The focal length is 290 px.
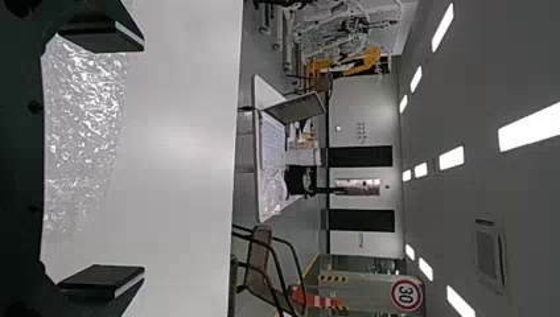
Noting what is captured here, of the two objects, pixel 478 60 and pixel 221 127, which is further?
pixel 478 60

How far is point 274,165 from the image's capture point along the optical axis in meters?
1.31

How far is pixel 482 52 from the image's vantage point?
12.305ft

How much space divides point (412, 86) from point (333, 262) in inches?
258.97

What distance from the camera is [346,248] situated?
10.36 m

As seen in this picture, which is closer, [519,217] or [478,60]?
[519,217]

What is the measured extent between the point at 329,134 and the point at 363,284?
527.0cm

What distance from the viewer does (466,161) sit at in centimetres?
434.7

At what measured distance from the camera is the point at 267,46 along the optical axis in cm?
382.3

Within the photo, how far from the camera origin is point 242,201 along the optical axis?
292.7 centimetres

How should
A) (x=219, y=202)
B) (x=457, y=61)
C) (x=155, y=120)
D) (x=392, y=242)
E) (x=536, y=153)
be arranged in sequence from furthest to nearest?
1. (x=392, y=242)
2. (x=457, y=61)
3. (x=536, y=153)
4. (x=219, y=202)
5. (x=155, y=120)

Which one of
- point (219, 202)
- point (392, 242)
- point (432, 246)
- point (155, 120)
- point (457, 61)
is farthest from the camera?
point (392, 242)

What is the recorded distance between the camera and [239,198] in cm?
288.4

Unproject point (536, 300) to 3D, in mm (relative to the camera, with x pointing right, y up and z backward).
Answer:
(2400, -1366, -2717)

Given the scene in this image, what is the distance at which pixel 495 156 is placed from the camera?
11.286 feet

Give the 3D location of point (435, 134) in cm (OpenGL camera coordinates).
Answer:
(320.6, 49.1, -607.5)

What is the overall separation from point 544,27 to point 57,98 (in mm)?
3581

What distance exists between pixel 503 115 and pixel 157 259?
3.95 meters

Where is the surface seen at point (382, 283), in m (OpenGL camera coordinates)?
(2.551, -3.296, -7.440)

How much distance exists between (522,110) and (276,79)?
294.4 cm

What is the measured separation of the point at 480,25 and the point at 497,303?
357.4cm

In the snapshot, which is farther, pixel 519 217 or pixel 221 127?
pixel 519 217

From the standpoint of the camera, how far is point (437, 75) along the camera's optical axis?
227.04 inches
